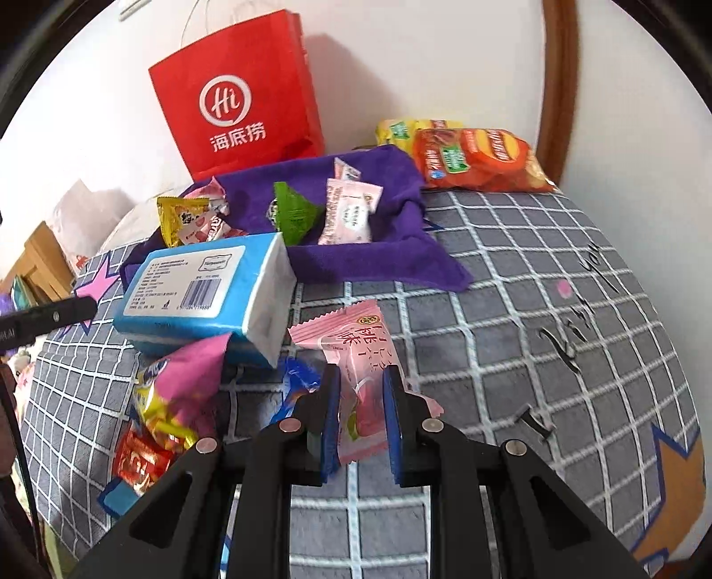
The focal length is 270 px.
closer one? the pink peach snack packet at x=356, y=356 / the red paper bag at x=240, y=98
the pink peach snack packet
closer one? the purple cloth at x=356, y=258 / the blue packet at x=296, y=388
the blue packet
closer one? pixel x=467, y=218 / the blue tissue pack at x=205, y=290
the blue tissue pack at x=205, y=290
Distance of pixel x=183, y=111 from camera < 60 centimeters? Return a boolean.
true
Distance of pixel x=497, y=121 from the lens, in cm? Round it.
42 centimeters
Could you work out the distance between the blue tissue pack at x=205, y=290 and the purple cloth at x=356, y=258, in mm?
117 millimeters
